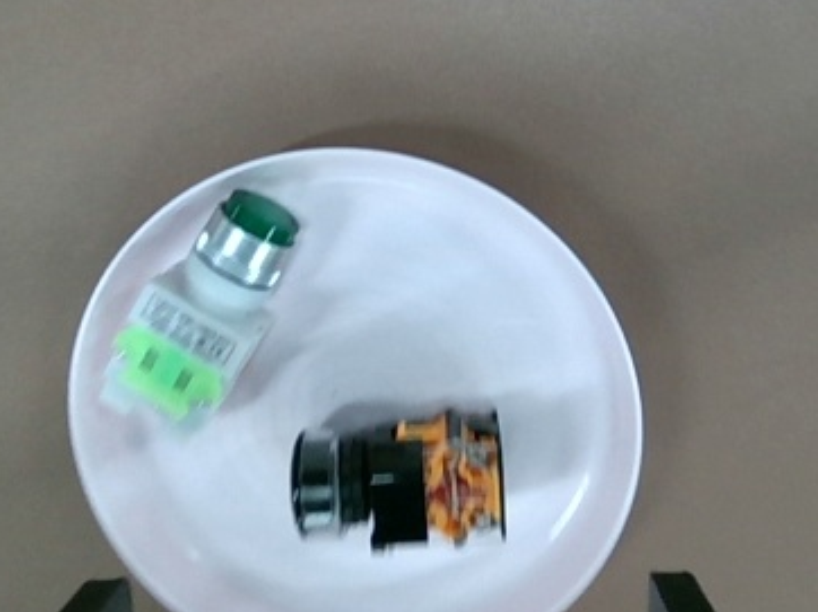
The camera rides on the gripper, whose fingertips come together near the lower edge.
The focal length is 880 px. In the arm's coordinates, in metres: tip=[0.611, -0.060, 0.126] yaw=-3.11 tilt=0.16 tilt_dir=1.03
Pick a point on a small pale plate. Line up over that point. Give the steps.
Small pale plate: at (466, 272)
Spot straight below the gripper: (444, 355)
Error right in the image ≈ 0.008 m
Error up in the image ≈ 0.029 m
Image right, in the arm's axes = (cos(yaw), sin(yaw)) = (cos(-3.11), sin(-3.11)) = (-1.000, -0.032)
Image up, in the arm's axes = (-sin(yaw), cos(yaw)) = (0.032, -1.000)
Move = error right × image right + error up × image up = 0.008 × (-1.000, -0.032) + 0.029 × (0.032, -1.000) = (-0.007, -0.029) m
New position = tip + move = (0.611, -0.060) + (-0.007, -0.029) = (0.604, -0.089) m
Distance to move = √((-0.007)² + (-0.029)²) = 0.030 m
Lined up before moving (within 0.02 m)? 0.030 ≥ 0.02, so no
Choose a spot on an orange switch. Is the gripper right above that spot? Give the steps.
Orange switch: at (396, 482)
Spot straight below the gripper: (444, 355)
Error right in the image ≈ -0.013 m
Error up in the image ≈ -0.032 m
Image right, in the arm's axes = (cos(yaw), sin(yaw)) = (cos(-3.11), sin(-3.11)) = (-1.000, -0.032)
Image up, in the arm's axes = (-sin(yaw), cos(yaw)) = (0.032, -1.000)
Move = error right × image right + error up × image up = -0.013 × (-1.000, -0.032) + (-0.032) × (0.032, -1.000) = (0.012, 0.032) m
New position = tip + move = (0.611, -0.060) + (0.012, 0.032) = (0.623, -0.028) m
Distance to move = √(0.012² + 0.032²) = 0.034 m
Lined up (within 0.02 m)? 0.034 ≥ 0.02, so no
